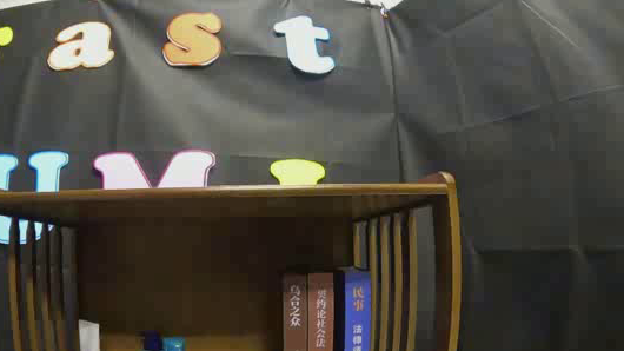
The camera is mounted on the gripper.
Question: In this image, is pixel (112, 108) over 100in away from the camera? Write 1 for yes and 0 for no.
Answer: 0

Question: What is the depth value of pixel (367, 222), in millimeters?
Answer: 695mm

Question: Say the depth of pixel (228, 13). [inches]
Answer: 52.8in

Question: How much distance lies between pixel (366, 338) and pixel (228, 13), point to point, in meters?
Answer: 1.340m

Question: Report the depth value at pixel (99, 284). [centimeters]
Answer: 62.3cm

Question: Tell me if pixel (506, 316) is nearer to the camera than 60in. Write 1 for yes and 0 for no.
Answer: 1

